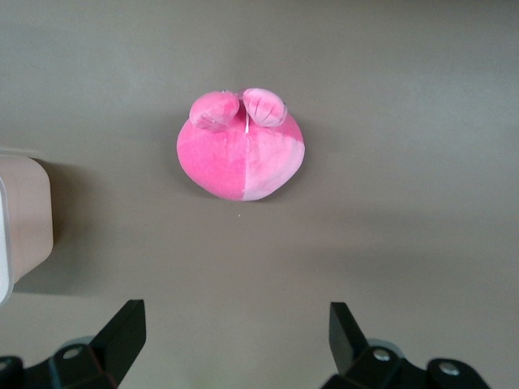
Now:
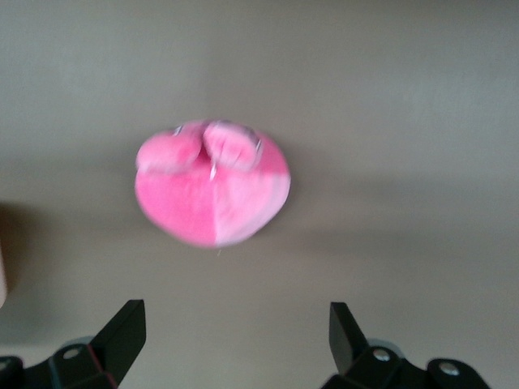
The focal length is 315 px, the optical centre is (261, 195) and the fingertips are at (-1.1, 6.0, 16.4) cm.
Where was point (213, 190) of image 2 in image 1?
[246, 142]
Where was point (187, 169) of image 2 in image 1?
[227, 125]
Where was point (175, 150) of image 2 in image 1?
[222, 104]
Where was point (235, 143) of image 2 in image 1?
[268, 100]
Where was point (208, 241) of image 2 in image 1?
[237, 191]
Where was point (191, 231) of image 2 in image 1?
[224, 180]
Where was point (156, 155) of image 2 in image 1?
[207, 107]
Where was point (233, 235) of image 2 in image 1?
[258, 186]
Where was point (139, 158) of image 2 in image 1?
[191, 112]
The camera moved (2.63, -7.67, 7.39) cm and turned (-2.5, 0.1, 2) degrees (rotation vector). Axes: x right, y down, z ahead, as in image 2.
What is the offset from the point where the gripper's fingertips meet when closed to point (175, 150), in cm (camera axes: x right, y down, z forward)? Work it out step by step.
Same point in image 1: (222, 104)
Lens distortion: small
With the camera's turn undone = (222, 104) rotated by (2.5, -0.1, -2) degrees = (217, 90)
Parallax in y = 90 − 150 = -60 px
Pixels from centre = 90 − 195 = -105 px
Depth = (focal length × move down − pixels from centre × move ahead) ÷ parallax = (315 × (-7.67) − (-105) × 7.39) ÷ (-60) = (-2416.05 − (-775.95)) ÷ (-60) = -1640.1 ÷ (-60) = 27.3 cm
Right of the camera = (x − centre x) × depth ÷ focal length = (175 − 261) × 27.3 ÷ 315 = -7.5 cm
Down from the camera = (y − centre y) × depth ÷ focal length = (150 − 195) × 27.3 ÷ 315 = -3.9 cm
Offset = (right, down, depth) − fingertips = (-7.5, -3.9, 27.3) − (-1.1, 6.0, 16.4) = (-6.4, -9.9, 10.9) cm
Between the fingers? no
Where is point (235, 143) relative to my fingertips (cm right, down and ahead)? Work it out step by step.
Same point in image 1: (268, 100)
Lens distortion: small
With the camera's turn undone = (268, 100) rotated by (2.5, -0.1, -2) degrees = (264, 85)
Parallax in y = 85 − 143 = -58 px
Pixels from centre = 85 − 195 = -110 px
Depth = (focal length × move down − pixels from centre × move ahead) ÷ parallax = (315 × (-7.67) − (-110) × 7.39) ÷ (-58) = (-2416.05 − (-812.9)) ÷ (-58) = -1603.15 ÷ (-58) = 27.6 cm
Right of the camera = (x − centre x) × depth ÷ focal length = (235 − 261) × 27.6 ÷ 315 = -2.3 cm
Down from the camera = (y − centre y) × depth ÷ focal length = (143 − 195) × 27.6 ÷ 315 = -4.6 cm
Offset = (right, down, depth) − fingertips = (-2.3, -4.6, 27.6) − (-1.1, 6.0, 16.4) = (-1.2, -10.6, 11.2) cm
Between the fingers? no
